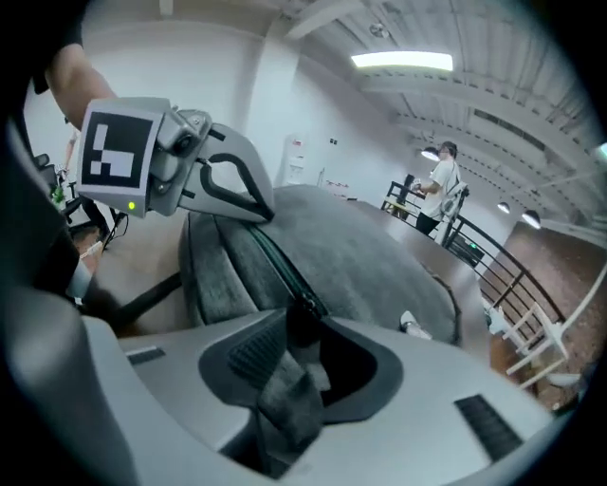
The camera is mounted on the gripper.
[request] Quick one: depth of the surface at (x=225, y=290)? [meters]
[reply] That's 0.109 m.
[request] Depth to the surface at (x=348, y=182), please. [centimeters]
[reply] Roughly 320.6 cm.
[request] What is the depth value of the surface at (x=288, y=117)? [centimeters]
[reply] That's 186.8 cm.
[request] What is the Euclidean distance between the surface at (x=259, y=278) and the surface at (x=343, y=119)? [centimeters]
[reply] It's about 345.1 cm.
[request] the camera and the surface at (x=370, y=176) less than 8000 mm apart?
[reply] yes
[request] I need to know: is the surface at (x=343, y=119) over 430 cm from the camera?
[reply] no
